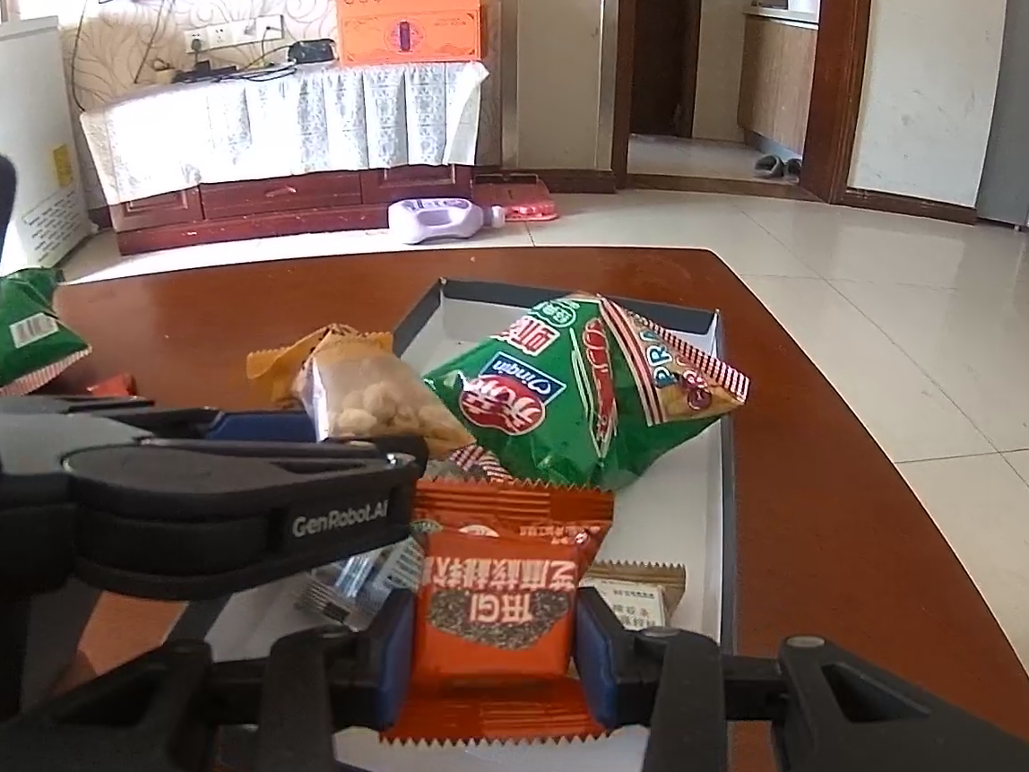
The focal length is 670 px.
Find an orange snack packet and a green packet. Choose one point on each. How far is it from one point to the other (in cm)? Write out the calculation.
Orange snack packet: pixel (511, 555), depth ≈ 13.1 cm
Green packet: pixel (585, 389), depth ≈ 25.9 cm
Gap across the image ≈ 5.4 cm
Depth gap = 25.9 - 13.1 = 12.8 cm
Straight-line distance = √(gap across the image² + depth gap²) = √(5.4² + 12.8²) = 13.9 cm
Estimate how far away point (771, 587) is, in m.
0.260
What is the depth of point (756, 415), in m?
0.358
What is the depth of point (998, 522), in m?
0.935
